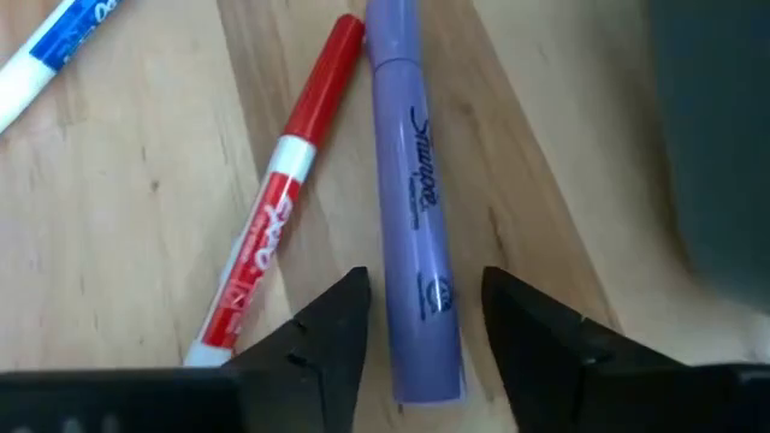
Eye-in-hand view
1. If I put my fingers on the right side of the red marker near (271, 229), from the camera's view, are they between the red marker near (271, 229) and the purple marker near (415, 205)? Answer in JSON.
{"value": "yes"}
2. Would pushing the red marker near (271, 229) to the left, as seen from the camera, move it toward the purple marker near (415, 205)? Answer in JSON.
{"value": "no"}
